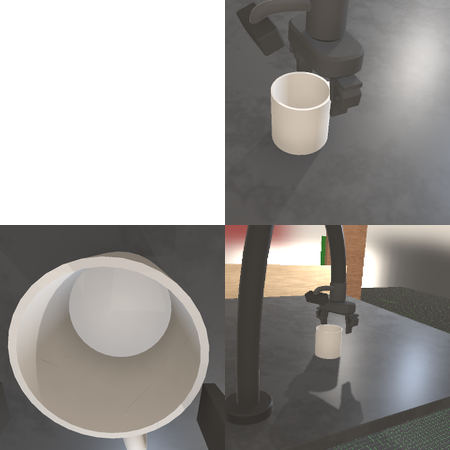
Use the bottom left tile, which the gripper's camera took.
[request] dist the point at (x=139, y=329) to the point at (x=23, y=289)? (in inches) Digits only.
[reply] 3.2
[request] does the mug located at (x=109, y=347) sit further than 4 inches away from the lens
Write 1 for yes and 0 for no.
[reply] 1
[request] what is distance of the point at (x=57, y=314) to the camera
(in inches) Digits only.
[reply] 5.2
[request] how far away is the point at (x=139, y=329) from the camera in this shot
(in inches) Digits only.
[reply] 6.1
